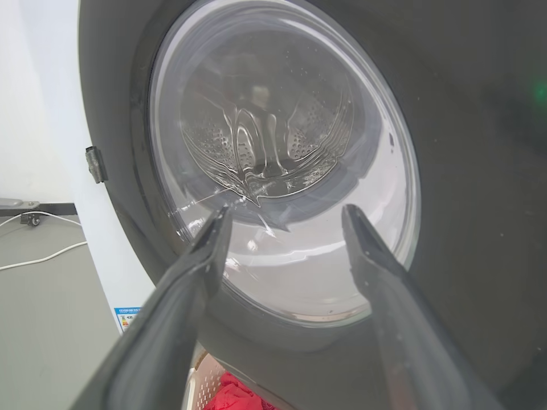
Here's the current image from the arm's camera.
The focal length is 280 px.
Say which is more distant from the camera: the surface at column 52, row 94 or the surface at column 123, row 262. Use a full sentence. Depth comparison of the surface at column 52, row 94 and the surface at column 123, row 262: the farther is the surface at column 123, row 262.
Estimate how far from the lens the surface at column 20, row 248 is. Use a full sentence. The distance between the lens and the surface at column 20, row 248 is 93.1cm.
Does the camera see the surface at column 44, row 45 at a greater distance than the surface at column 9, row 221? No.
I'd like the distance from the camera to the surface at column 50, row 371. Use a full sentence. From the lens, the surface at column 50, row 371 is about 59.1cm away.
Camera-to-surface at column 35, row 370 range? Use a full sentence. The distance from the camera to the surface at column 35, row 370 is 59.2cm.
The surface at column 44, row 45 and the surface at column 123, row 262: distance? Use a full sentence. A string stretched from the surface at column 44, row 45 to the surface at column 123, row 262 would measure 33.1cm.
